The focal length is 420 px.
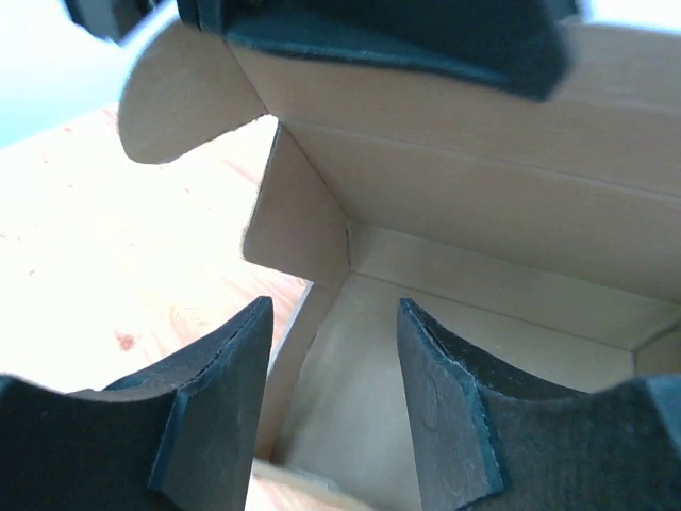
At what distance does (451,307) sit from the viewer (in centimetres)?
31.0

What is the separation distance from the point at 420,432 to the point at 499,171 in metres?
0.098

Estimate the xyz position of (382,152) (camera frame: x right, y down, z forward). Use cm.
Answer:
(1.8, -4.1, 17.0)

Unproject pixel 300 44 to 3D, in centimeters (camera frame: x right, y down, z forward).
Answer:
(-0.8, -4.6, 9.1)

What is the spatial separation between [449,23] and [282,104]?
8.2 cm

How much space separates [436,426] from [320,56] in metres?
0.088

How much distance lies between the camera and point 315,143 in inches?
7.21

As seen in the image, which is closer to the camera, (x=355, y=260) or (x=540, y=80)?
(x=540, y=80)

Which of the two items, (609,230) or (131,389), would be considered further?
(609,230)

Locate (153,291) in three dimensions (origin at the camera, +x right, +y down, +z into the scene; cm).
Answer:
(-16.1, 3.4, 36.1)

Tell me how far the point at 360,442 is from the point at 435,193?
0.181 metres

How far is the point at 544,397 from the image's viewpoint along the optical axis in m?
0.067

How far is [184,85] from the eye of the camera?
137mm

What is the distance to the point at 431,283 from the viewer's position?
0.308 meters

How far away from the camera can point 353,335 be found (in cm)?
31.4

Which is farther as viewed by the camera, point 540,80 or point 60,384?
point 60,384

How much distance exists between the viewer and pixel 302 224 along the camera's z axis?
0.236 metres

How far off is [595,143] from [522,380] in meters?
0.083

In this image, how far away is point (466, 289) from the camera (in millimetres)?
298

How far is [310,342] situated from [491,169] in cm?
20.1

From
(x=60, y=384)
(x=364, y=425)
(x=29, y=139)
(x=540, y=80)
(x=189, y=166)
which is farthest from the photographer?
(x=29, y=139)

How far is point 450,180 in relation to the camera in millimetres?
175

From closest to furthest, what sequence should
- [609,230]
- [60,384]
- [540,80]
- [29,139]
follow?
[540,80]
[609,230]
[60,384]
[29,139]
